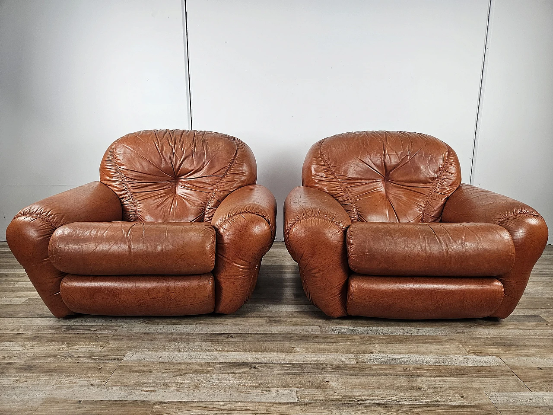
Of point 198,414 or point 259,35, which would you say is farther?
point 259,35

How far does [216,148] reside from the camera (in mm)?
2383

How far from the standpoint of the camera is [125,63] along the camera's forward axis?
293cm

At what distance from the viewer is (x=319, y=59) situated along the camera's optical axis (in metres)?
2.91

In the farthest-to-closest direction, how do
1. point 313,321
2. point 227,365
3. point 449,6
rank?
point 449,6 > point 313,321 > point 227,365

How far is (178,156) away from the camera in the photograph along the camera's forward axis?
2.36m

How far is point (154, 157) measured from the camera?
2344mm

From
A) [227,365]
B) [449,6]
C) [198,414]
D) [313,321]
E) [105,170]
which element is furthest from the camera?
[449,6]

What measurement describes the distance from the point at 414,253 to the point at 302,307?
70 cm

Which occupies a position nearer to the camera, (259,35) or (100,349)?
(100,349)

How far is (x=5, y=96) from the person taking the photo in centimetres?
302

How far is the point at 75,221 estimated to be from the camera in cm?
185

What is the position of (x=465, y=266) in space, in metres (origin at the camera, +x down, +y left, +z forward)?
(0.27, -0.86, 1.67)

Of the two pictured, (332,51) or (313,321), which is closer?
(313,321)

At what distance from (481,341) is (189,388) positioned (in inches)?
51.8

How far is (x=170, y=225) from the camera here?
5.78 ft

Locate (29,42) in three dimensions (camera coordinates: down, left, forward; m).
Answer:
(-1.31, 1.97, 2.92)

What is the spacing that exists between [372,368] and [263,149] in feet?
6.66

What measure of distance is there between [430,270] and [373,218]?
2.10 ft

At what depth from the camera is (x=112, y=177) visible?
7.70ft

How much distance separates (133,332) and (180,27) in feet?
7.52

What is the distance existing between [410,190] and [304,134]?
42.0 inches

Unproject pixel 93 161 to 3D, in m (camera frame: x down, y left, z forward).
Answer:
(-0.39, 1.55, 3.10)
